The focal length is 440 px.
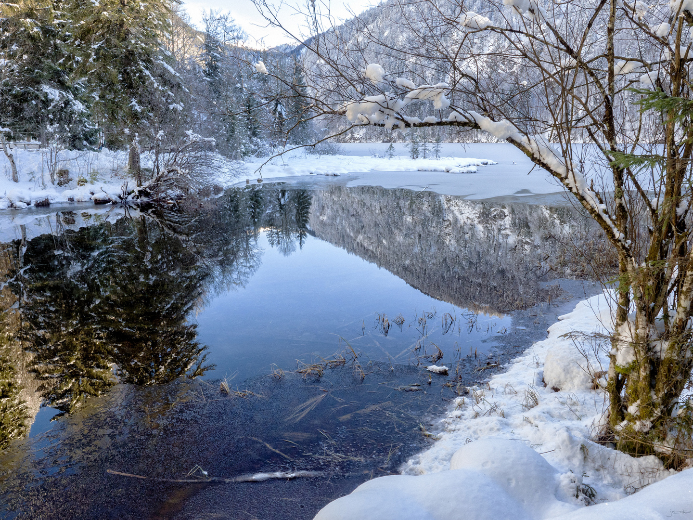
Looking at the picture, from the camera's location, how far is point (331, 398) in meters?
5.56

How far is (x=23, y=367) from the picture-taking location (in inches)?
250

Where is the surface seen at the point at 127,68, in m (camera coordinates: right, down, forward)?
(-10.68, -9.32, 21.66)

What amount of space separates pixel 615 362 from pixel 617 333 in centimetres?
24

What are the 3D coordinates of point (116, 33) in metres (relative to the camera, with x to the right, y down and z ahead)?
(-10.95, -10.77, 21.14)

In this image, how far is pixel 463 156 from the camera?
2302 inches

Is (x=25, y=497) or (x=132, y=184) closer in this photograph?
(x=25, y=497)

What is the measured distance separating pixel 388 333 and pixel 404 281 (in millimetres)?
3097

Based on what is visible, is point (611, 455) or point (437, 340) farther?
point (437, 340)

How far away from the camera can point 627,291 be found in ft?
10.3

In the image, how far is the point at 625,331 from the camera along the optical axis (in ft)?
11.0

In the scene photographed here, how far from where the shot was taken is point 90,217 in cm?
1857

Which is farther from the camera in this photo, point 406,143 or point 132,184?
point 406,143

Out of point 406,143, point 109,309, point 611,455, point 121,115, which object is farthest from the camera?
point 406,143

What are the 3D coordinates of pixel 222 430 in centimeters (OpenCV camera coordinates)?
(-139, 191, 498)

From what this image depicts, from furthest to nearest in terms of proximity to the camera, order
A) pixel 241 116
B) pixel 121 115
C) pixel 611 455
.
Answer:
pixel 241 116
pixel 121 115
pixel 611 455

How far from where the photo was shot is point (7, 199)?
2001cm

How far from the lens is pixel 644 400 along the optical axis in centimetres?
321

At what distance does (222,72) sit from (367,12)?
3629cm

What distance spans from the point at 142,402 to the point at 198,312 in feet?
10.9

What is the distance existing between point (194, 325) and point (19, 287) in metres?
4.90

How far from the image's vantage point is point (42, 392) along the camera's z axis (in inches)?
228

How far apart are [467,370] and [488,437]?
2640mm
